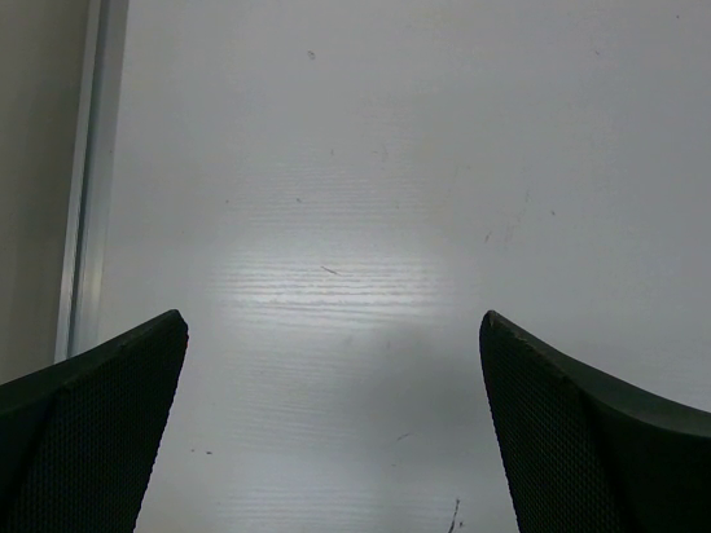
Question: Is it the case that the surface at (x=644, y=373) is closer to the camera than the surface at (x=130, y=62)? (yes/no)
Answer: yes

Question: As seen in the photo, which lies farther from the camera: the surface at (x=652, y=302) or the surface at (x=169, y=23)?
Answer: surface at (x=169, y=23)

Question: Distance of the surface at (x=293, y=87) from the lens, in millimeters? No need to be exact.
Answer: 391

